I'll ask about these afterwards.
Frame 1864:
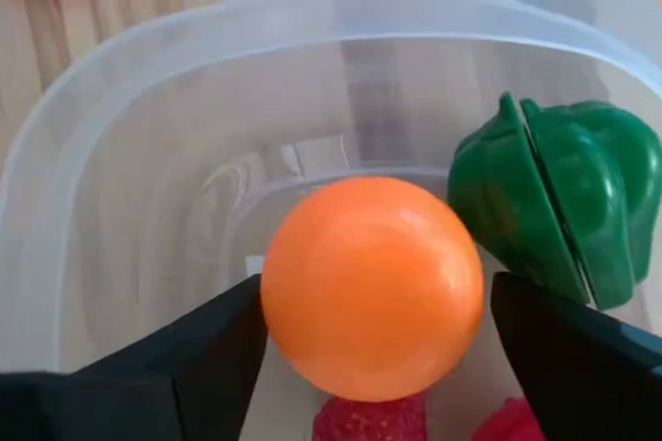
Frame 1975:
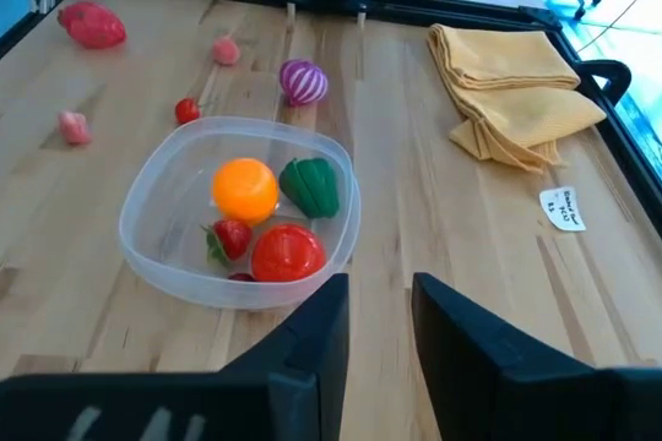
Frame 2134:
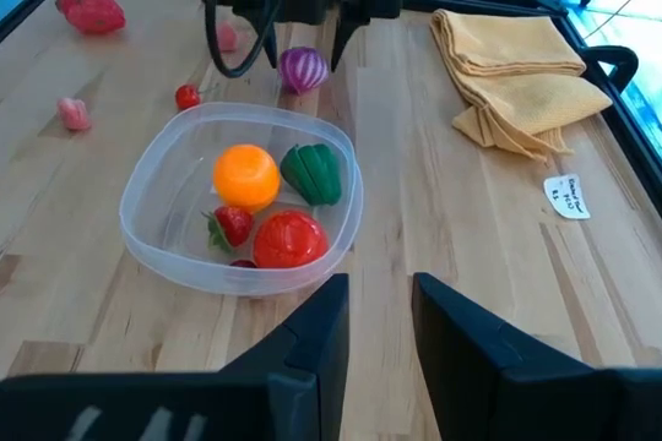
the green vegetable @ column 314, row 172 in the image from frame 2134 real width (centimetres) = 4.8
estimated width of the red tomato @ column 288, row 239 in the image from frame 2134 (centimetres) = 5.2
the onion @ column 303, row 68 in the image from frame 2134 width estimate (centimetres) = 5.4
